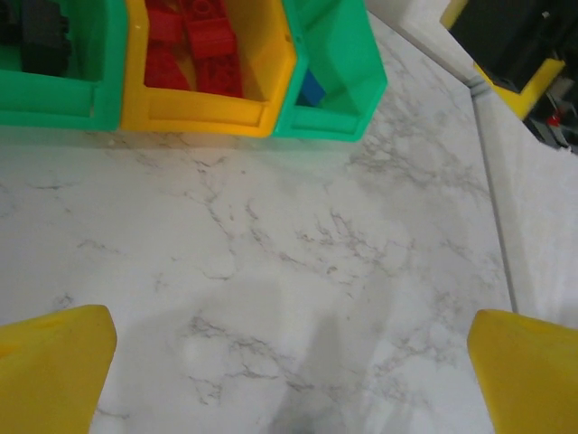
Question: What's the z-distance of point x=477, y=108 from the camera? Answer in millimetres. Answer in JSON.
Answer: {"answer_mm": 725}

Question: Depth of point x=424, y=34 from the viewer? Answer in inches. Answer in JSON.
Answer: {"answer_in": 23.8}

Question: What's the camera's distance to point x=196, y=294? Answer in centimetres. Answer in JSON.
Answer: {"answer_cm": 25.7}

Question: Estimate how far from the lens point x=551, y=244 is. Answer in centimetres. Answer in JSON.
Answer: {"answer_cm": 59.8}

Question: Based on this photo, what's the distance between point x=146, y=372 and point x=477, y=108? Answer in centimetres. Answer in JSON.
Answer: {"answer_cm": 76.5}

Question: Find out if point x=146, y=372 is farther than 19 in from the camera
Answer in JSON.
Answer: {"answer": false}

